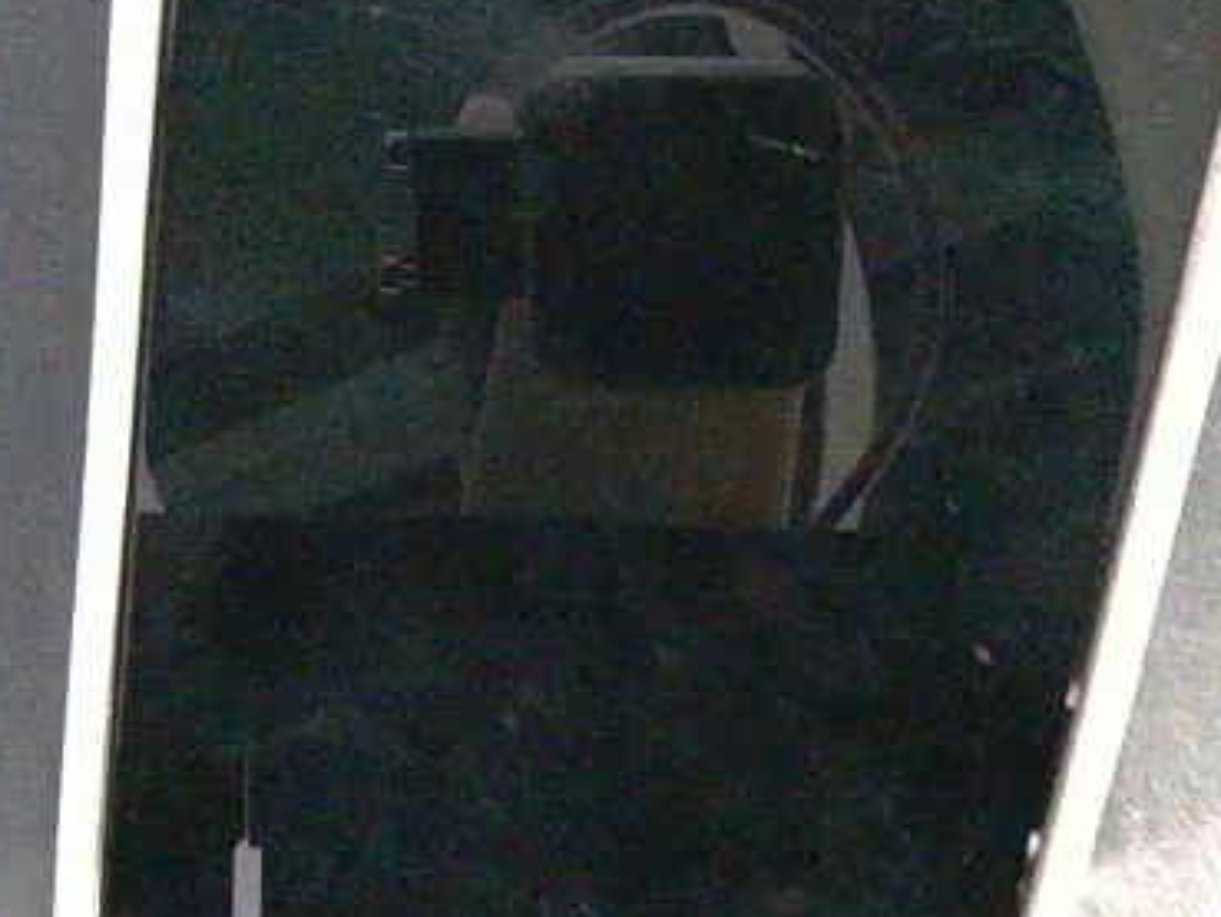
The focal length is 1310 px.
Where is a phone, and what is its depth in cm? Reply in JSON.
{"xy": [683, 183], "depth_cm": 8.9}
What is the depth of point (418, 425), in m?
0.093
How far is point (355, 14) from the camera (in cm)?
8.7
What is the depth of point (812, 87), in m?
0.088
